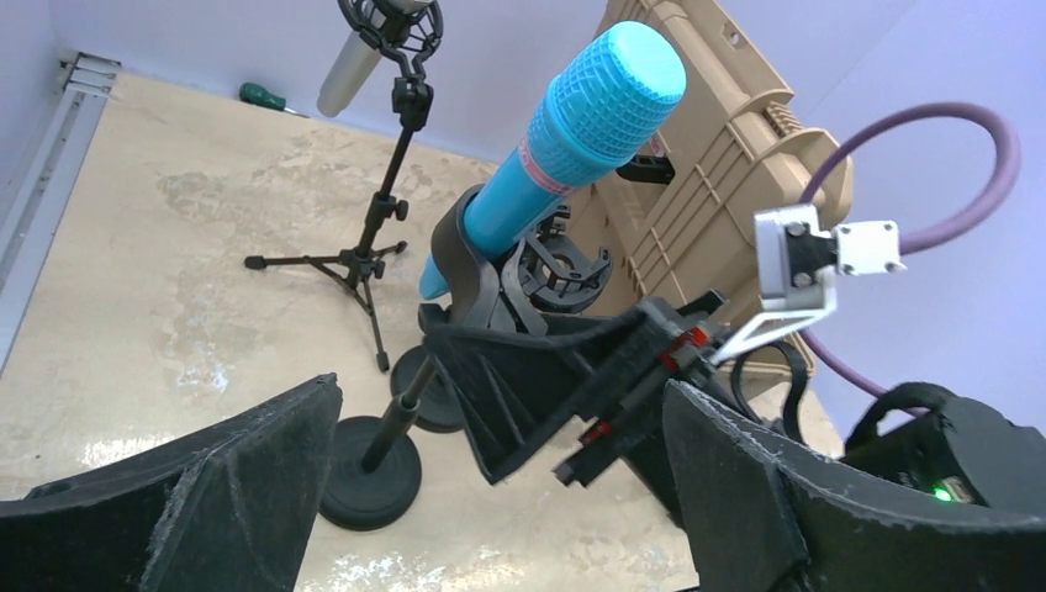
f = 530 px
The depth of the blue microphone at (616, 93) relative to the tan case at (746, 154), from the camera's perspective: closer.
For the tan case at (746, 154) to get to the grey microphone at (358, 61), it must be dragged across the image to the left.
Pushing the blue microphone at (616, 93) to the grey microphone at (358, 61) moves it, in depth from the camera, farther
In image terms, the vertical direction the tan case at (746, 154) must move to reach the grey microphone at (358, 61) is up.
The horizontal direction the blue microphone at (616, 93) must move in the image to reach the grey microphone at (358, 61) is left.
